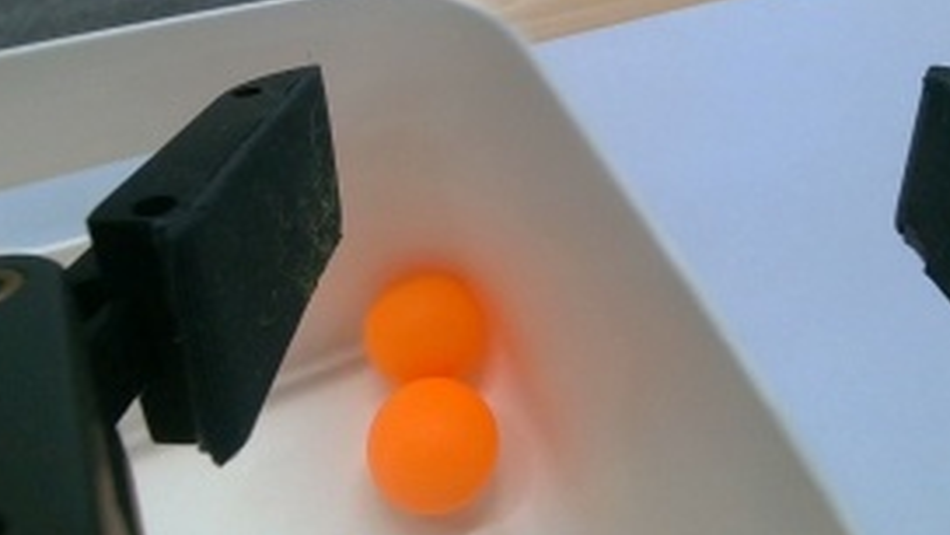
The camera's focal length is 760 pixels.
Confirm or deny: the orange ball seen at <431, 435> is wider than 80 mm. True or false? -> False
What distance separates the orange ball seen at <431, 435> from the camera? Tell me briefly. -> About 233 mm from the camera.
